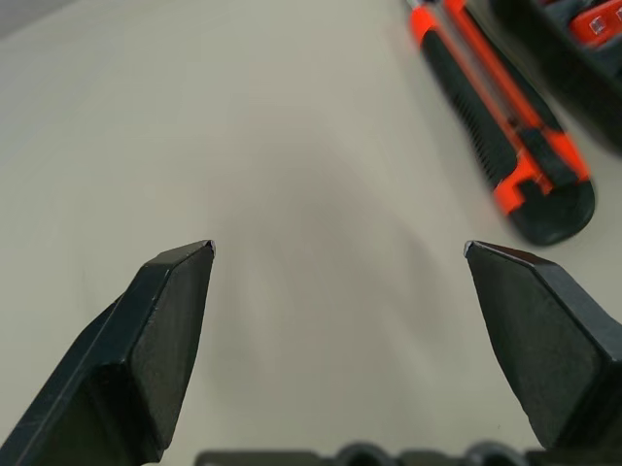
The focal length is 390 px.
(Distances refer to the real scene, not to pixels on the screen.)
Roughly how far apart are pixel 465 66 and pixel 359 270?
11.0 cm

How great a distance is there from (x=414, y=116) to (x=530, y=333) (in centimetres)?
13.7

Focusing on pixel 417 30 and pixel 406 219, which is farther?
pixel 417 30

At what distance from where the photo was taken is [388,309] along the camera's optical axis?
6.20 inches

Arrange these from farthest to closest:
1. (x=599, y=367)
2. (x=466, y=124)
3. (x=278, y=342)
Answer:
(x=466, y=124)
(x=278, y=342)
(x=599, y=367)

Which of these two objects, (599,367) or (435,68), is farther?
(435,68)

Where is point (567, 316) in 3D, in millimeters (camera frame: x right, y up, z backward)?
(43, -13, -64)

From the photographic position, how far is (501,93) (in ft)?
0.570

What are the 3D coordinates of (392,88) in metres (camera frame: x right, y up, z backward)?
(0.040, 0.075, -0.193)

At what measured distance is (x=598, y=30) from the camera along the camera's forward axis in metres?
0.169

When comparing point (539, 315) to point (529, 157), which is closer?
point (539, 315)

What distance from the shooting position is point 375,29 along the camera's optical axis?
0.675ft

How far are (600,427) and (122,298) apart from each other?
82mm

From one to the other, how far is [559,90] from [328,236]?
127 millimetres

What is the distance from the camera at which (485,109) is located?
171 millimetres

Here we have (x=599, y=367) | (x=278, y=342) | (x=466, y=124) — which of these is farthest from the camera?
(x=466, y=124)

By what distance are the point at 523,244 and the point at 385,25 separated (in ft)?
0.445

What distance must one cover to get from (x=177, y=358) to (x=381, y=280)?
0.339ft

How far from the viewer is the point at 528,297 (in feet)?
0.246

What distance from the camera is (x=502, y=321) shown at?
0.085 metres

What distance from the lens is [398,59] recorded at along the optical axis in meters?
0.198

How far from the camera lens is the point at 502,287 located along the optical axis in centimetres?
8.6

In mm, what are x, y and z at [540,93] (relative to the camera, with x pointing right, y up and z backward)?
(105, 66, -174)
